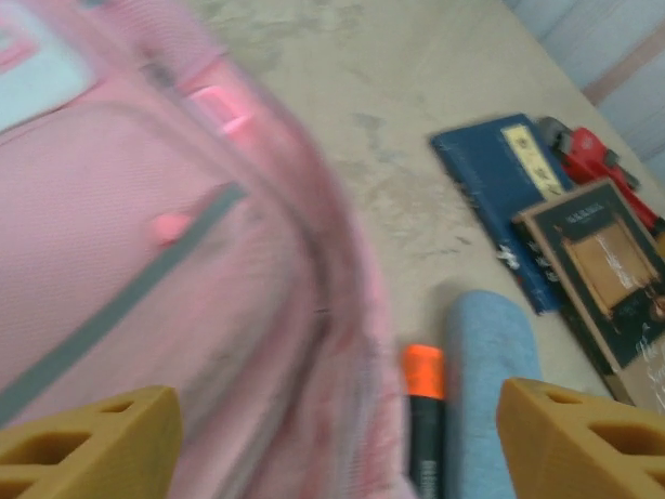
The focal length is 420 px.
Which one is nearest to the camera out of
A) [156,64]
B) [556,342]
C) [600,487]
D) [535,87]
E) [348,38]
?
[600,487]

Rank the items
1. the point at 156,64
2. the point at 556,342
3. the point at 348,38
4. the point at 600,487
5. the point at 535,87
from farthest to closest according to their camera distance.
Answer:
1. the point at 535,87
2. the point at 348,38
3. the point at 556,342
4. the point at 156,64
5. the point at 600,487

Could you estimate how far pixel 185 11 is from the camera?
0.286m

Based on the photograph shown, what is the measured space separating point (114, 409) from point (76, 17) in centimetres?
25.0

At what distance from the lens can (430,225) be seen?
1.141 feet

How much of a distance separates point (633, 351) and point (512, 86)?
0.327m

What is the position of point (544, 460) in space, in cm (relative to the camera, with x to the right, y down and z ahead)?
(3.8, 3.8, 7.6)

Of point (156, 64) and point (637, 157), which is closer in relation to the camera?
point (156, 64)

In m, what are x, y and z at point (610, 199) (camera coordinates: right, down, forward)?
(0.272, -0.049, 0.409)

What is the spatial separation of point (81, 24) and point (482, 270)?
1.060 ft

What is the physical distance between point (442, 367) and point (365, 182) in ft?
0.506

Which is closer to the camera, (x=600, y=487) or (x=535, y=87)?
(x=600, y=487)

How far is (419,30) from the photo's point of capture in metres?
0.484

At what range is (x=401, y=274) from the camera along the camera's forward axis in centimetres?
31.3

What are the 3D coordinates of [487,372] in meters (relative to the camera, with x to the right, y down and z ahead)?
(0.096, 0.077, 0.262)

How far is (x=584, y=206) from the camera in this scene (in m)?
0.387

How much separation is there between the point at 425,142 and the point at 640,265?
23.0 cm

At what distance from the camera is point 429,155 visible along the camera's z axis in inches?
15.26

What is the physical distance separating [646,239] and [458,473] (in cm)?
32.2

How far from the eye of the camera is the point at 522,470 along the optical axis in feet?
0.280

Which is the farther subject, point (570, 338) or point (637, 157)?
point (637, 157)

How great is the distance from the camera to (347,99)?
38.1 cm

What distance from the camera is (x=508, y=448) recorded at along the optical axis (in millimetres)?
91
